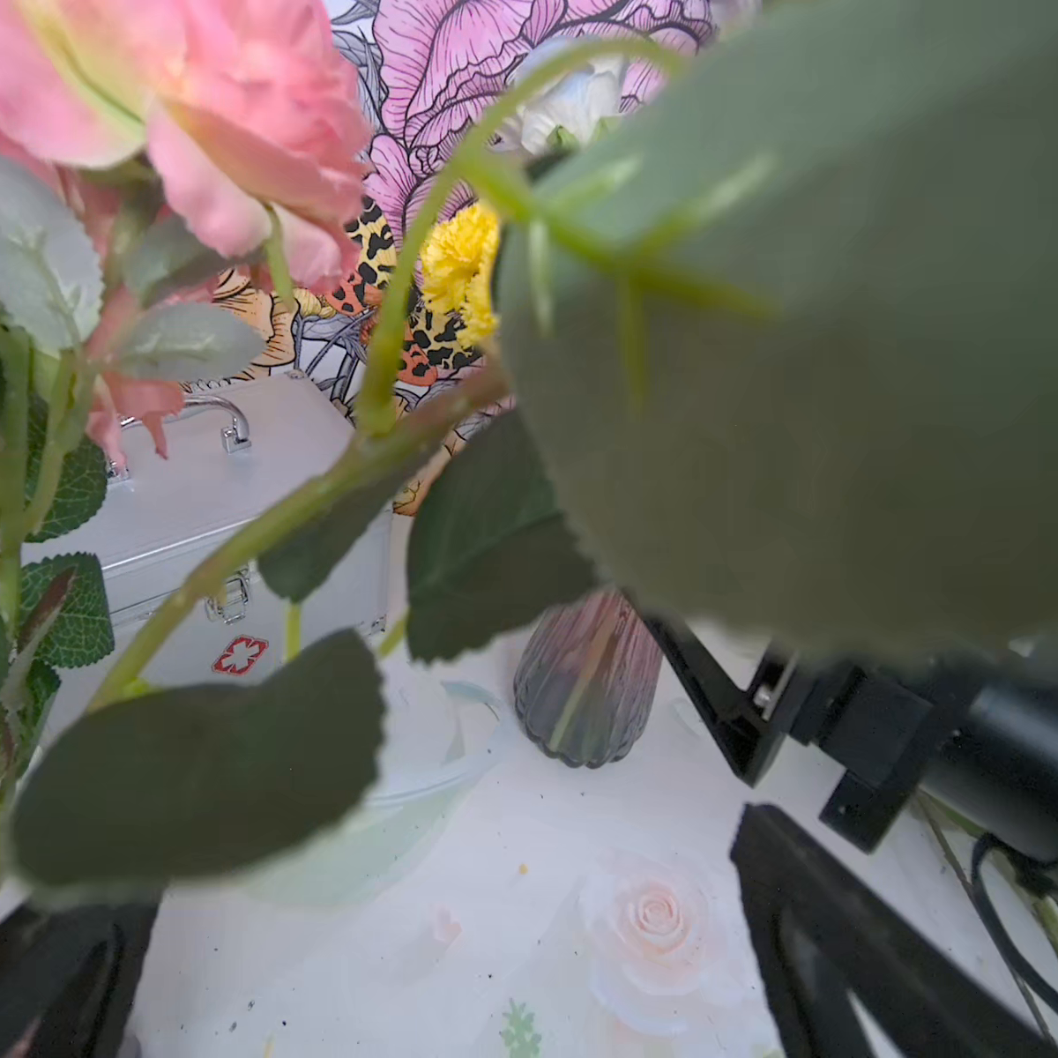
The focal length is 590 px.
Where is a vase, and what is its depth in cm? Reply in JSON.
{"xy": [588, 670], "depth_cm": 39.1}
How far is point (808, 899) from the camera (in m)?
0.08
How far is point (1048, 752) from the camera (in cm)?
14.5
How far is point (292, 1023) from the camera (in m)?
0.32
